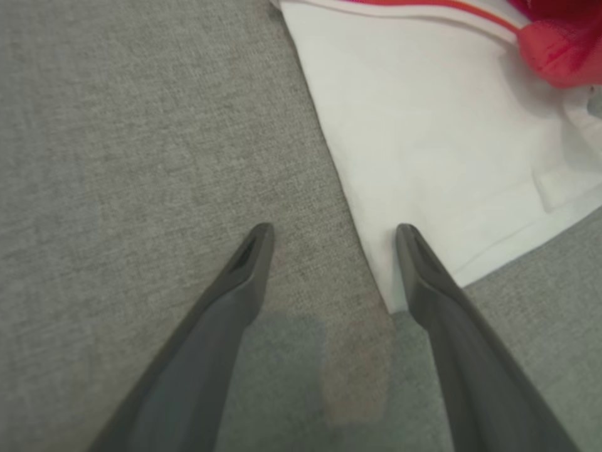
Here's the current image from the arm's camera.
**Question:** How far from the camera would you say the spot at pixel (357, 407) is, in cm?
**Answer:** 9.0 cm or so.

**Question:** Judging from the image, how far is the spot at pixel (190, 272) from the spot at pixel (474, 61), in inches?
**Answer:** Straight line: 5.6 in.

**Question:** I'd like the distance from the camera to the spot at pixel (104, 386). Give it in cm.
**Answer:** That's 8.1 cm.

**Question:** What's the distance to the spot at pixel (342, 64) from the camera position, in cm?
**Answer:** 11.5 cm, roughly.

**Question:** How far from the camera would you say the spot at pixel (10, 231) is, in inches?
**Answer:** Maybe 3.4 in.

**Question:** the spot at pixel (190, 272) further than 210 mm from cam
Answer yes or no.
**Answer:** no

